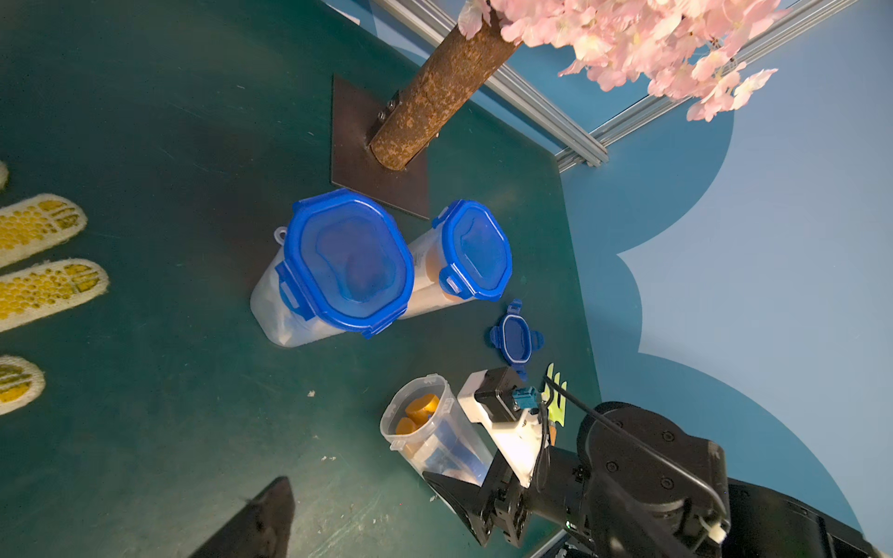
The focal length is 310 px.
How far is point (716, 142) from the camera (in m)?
0.576
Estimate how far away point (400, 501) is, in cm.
34.1
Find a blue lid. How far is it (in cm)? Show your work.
Position in the image: (345, 270)
Edge pixels: (284, 242), (413, 280)
Size in pixels = √((413 - 284)² + (280 - 242)²) = 134 px
Physical size ≈ 8.4 cm
Depth = focal length × physical size / size in pixels = 310 × 8.4 / 134 = 19.4 cm
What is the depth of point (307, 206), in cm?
18.4
